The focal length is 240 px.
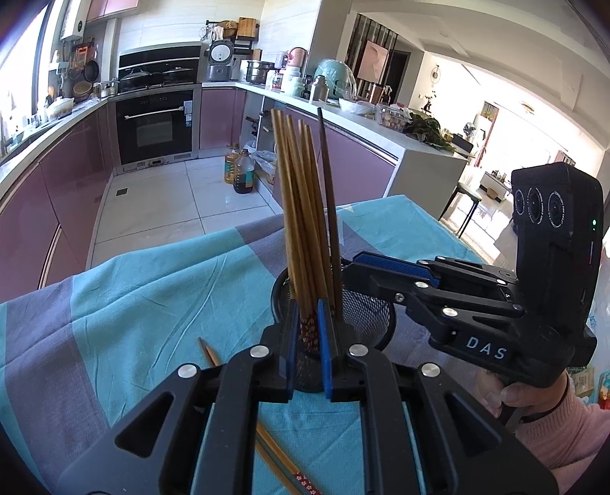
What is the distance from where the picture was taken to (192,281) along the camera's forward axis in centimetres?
24.4

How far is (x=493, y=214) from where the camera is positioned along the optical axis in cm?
317.8

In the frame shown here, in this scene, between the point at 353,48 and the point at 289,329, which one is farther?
the point at 353,48

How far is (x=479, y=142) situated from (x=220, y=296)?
535.8 cm

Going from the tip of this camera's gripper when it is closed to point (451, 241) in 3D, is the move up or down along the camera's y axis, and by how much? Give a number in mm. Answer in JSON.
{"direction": "up", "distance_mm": 48}

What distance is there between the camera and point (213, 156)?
7.040 ft

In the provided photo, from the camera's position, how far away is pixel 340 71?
1287 mm

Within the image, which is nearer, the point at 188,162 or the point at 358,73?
the point at 188,162

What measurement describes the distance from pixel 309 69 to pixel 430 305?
1.859 m

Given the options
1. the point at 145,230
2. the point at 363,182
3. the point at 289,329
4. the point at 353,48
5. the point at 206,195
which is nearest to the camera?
the point at 289,329

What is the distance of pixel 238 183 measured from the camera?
66.40 inches

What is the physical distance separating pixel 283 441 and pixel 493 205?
4.835m

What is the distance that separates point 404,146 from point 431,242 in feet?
1.297

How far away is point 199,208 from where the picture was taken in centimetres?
150.7

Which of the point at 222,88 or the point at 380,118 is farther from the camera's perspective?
the point at 222,88

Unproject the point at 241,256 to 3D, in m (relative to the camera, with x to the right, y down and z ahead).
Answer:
(-0.085, 0.011, 0.291)

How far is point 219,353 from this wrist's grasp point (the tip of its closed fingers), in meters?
0.129

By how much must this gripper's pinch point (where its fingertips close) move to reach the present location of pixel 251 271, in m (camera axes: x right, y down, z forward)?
(-0.070, -0.006, 0.149)

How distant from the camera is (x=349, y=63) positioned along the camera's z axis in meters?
2.571

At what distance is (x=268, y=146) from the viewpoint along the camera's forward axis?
1.582 m

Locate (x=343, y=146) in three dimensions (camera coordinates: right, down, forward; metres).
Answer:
(0.140, -0.398, 0.859)

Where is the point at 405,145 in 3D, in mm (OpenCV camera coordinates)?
(321, -339, 676)

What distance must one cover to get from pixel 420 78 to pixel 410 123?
156.24 inches

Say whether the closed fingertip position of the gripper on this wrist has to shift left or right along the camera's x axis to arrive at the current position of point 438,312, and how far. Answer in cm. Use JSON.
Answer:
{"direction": "right", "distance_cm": 6.7}

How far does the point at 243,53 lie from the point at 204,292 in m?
2.813

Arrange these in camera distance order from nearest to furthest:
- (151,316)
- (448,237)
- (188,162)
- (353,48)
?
(151,316) → (448,237) → (188,162) → (353,48)

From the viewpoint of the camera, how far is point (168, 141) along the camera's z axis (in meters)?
1.768
